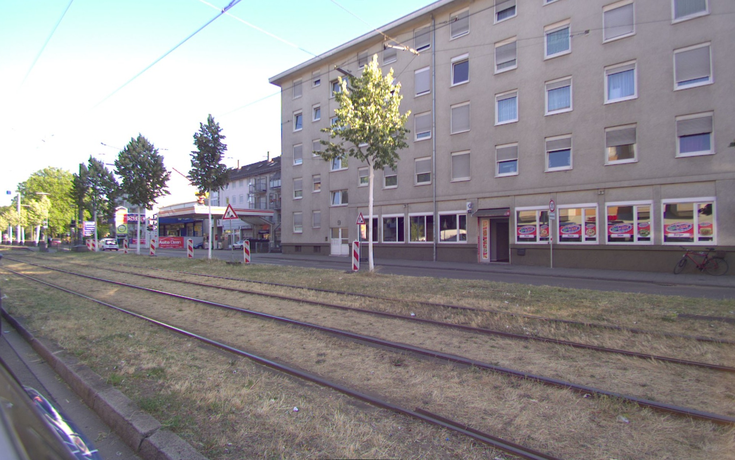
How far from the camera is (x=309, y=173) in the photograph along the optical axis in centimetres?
3008

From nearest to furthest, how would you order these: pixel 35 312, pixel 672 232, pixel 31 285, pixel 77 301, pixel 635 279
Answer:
1. pixel 35 312
2. pixel 77 301
3. pixel 31 285
4. pixel 635 279
5. pixel 672 232

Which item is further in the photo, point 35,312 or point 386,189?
point 386,189

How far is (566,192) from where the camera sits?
18.2 meters

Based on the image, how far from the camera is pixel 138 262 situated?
73.2ft

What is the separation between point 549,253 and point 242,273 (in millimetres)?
14395

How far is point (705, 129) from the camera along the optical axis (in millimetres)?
15065

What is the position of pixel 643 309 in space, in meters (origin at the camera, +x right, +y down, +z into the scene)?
(5.10, 1.41, 6.91)

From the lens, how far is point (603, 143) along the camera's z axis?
17.2 metres

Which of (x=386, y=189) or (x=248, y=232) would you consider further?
(x=248, y=232)

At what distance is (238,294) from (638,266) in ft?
53.8

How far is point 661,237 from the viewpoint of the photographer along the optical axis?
15.9 m

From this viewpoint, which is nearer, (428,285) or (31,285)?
(428,285)

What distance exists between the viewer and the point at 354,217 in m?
26.9

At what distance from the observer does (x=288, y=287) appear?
35.9ft

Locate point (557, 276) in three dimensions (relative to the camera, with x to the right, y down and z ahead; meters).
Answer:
(7.94, 1.88, 15.50)

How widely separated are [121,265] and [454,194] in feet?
60.8

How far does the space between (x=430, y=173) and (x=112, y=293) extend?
17575mm

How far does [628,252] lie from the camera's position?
16.6m

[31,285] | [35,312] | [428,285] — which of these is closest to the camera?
[35,312]

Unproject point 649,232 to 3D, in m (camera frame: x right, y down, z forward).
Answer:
(12.20, 0.13, 16.17)

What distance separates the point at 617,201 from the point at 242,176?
58.1 metres

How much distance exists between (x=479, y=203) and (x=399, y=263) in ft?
18.1
